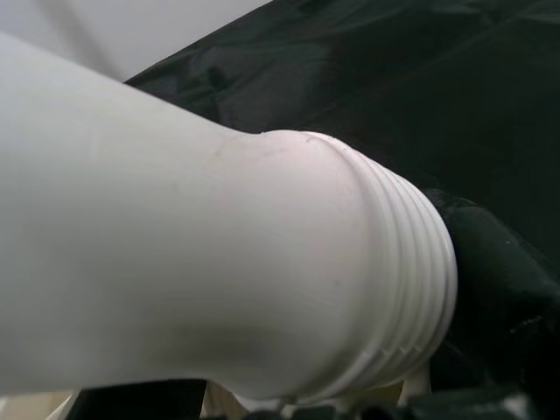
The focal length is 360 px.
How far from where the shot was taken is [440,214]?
0.222 feet

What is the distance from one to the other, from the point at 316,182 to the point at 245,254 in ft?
0.056

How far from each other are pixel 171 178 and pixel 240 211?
0.038 ft

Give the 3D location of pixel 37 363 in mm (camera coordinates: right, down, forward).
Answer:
(-36, 23, 51)

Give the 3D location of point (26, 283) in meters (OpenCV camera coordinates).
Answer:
(-0.033, 0.010, 0.046)

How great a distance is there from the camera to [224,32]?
434mm

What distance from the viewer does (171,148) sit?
0.054 metres

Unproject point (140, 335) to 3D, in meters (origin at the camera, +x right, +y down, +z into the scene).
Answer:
(-0.022, 0.020, 0.055)

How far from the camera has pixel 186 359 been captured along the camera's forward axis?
6.2cm

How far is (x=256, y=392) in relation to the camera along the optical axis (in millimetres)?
67

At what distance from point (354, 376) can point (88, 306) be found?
44 millimetres

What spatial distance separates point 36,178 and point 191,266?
0.91 inches

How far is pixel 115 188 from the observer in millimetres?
48

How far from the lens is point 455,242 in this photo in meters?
0.064

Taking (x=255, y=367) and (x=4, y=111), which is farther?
(x=255, y=367)

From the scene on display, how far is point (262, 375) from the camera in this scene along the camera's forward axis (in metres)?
0.065

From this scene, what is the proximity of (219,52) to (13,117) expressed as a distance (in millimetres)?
423

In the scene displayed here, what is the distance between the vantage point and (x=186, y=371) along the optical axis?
64 mm
